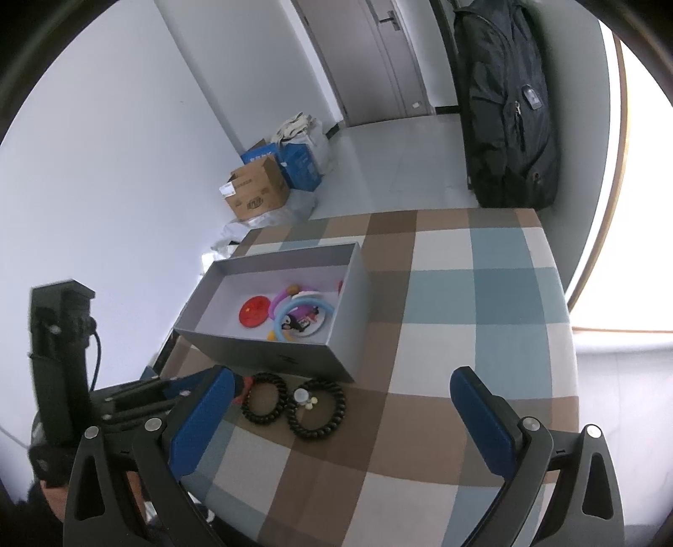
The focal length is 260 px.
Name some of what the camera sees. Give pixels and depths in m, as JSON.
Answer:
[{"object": "desk", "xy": [442, 295], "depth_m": 0.221}, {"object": "box", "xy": [274, 358], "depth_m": 0.194}]

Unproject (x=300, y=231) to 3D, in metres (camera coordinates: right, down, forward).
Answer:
(-0.064, -0.091, 0.373)

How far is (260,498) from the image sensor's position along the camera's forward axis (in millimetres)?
149

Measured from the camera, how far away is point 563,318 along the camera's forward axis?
15.7 cm

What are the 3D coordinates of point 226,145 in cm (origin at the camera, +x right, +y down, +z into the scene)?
(-60.8, -76.4, 109.5)

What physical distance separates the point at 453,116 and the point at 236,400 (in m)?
2.416

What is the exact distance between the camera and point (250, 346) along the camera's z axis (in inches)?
7.34

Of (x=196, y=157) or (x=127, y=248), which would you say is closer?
(x=127, y=248)

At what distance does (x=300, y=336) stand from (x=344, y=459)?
11.9cm

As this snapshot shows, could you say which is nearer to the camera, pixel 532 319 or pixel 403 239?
pixel 532 319

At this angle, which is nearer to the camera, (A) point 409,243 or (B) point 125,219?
(A) point 409,243

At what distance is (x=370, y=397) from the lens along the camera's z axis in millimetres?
185

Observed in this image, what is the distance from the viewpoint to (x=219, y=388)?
0.294 feet

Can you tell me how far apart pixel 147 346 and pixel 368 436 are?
1.058 metres

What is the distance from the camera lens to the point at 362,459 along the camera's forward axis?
154 mm

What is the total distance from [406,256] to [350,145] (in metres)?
1.883

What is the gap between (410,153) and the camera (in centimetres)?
138.5

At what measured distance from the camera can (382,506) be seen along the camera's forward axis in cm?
12.7
